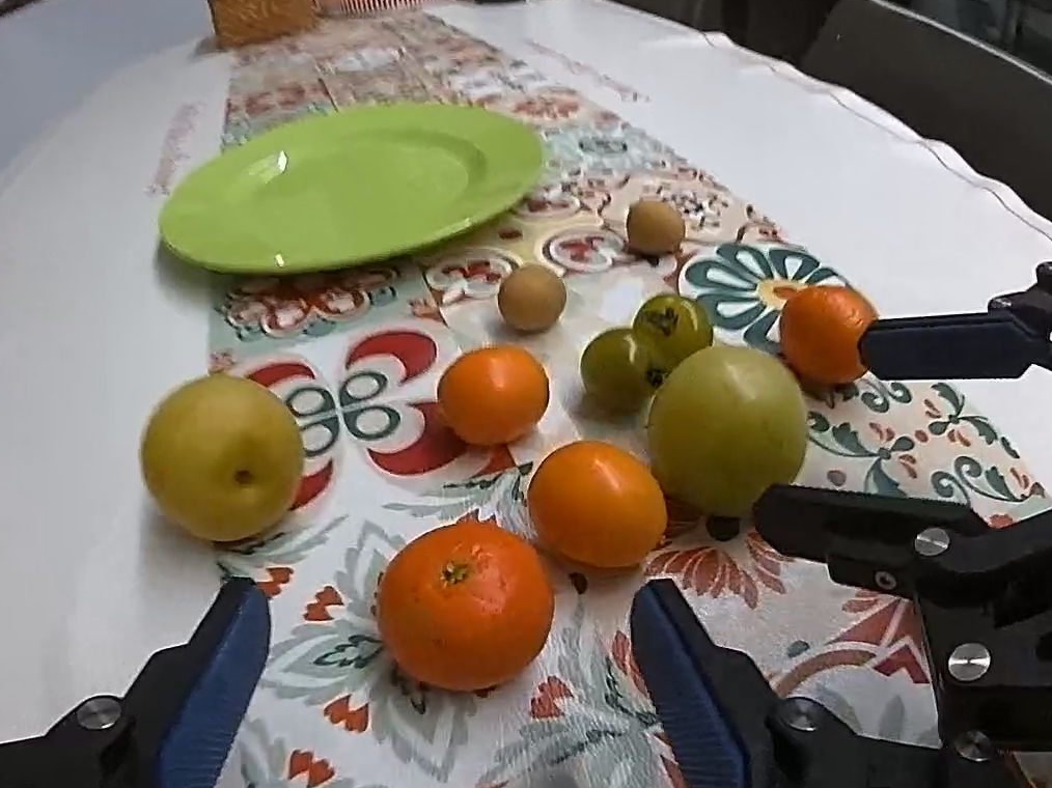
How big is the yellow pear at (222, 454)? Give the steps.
Physical span ≈ 4.9 cm
Edges: (199, 541), (243, 377)
Span in pixels = sqrt((243 - 199)^2 + (541 - 377)^2) = 170 px
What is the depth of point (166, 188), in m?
0.41
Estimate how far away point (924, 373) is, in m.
0.15
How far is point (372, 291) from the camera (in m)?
0.28
